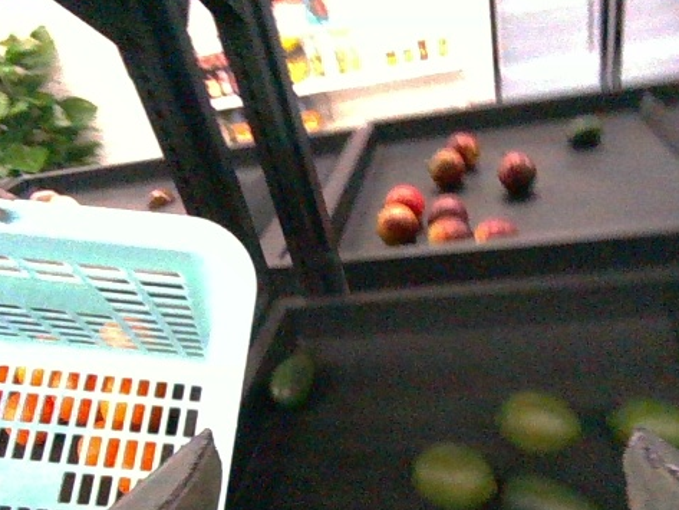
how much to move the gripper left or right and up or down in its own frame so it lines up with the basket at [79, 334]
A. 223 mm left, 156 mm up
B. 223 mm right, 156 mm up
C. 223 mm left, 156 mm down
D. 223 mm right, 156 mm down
C
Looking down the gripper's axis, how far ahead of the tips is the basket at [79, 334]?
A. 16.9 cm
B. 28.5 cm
B
